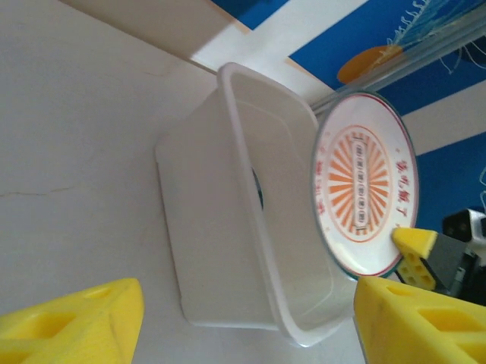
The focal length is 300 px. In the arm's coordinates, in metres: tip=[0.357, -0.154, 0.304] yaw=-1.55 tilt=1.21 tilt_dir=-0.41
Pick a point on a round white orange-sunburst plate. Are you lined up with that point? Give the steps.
Round white orange-sunburst plate: pixel (365, 181)
Spot straight below the gripper: (3, 344)
Gap right in the image: about 0.192 m
Gap up in the image: about 0.136 m
Image right, in the arm's axes = (cos(yaw), sin(yaw)) = (cos(-1.55), sin(-1.55)) = (0.021, -1.000)
Image up, in the arm's axes = (-sin(yaw), cos(yaw)) = (1.000, 0.021)
Move = gap right * image right + gap up * image up = 0.192 * (0.021, -1.000) + 0.136 * (1.000, 0.021) = (0.140, -0.189) m
New position = tip + move = (0.357, -0.154) + (0.140, -0.189) = (0.497, -0.343) m
Distance to move = sqrt(0.140^2 + (-0.189)^2) = 0.235 m
Lined up (within 0.02 m)? 0.235 >= 0.02, so no
